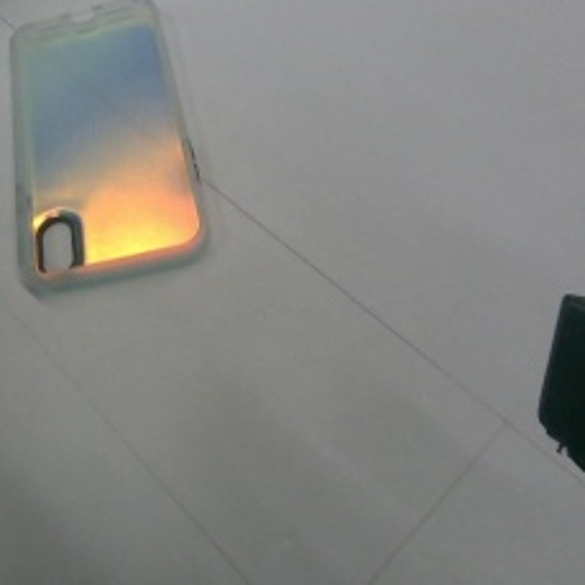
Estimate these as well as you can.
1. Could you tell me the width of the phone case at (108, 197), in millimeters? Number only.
76
